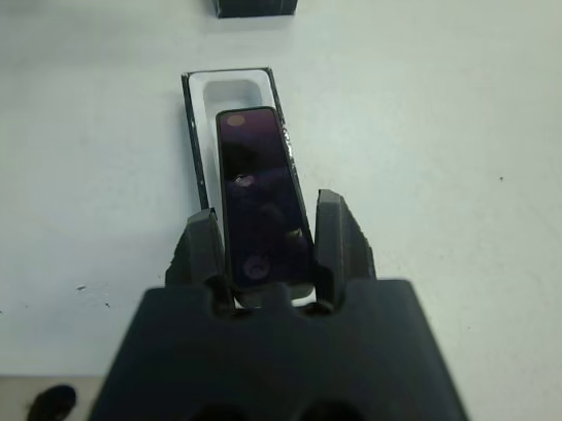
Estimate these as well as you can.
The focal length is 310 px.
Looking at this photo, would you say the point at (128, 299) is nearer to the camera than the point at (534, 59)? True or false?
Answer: True.
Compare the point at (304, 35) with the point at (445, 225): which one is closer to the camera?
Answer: The point at (445, 225).
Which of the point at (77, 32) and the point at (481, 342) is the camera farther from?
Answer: The point at (77, 32).
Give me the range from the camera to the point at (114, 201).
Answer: 15.8 centimeters.
